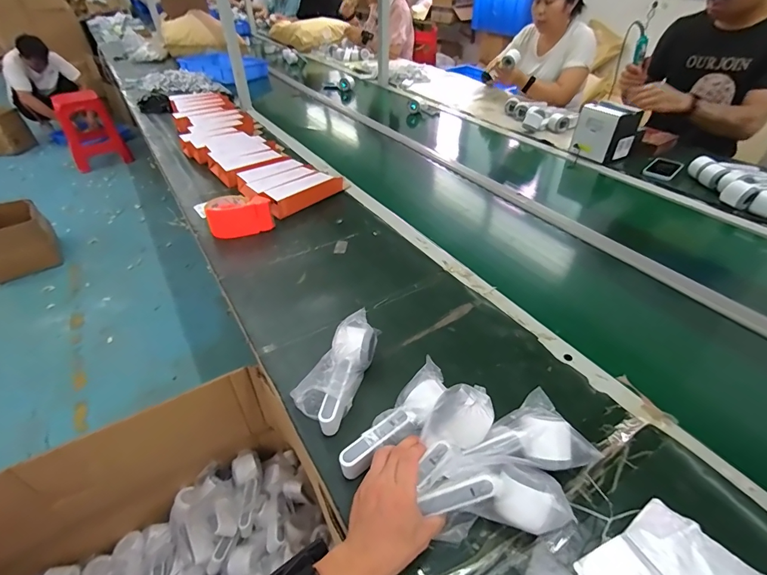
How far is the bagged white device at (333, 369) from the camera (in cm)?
58.4
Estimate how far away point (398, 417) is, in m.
0.48
